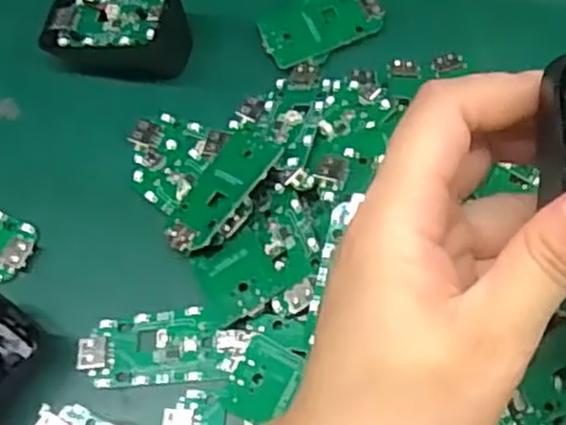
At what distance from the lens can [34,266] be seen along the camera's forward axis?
34.5 centimetres

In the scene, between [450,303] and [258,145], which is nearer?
[450,303]

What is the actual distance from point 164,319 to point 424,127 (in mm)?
181

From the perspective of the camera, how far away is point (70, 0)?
1.251 feet

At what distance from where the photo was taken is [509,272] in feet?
0.57

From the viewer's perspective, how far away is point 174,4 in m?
0.36

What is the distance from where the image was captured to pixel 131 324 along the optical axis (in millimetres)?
329

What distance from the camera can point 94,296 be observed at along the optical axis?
0.33 meters

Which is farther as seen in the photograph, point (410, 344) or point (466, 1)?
point (466, 1)

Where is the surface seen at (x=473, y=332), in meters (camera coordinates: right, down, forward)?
(0.045, 0.029, 0.169)

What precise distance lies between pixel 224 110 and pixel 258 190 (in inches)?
2.10

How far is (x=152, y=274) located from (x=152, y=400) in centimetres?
5.5

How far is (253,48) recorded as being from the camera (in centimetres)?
37.0

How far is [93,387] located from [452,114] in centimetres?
20.6

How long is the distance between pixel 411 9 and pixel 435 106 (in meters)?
0.21

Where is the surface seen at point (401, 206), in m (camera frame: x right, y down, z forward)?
(0.029, -0.001, 0.178)

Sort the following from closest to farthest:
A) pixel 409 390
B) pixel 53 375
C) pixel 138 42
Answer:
1. pixel 409 390
2. pixel 53 375
3. pixel 138 42

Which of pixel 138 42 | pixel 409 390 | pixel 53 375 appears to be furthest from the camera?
pixel 138 42

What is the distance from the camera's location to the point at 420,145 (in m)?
0.18

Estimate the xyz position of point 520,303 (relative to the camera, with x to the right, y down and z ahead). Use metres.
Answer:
(0.057, 0.022, 0.171)

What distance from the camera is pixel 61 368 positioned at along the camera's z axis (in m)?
0.32

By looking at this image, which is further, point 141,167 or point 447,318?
point 141,167

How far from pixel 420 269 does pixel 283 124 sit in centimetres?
18.3
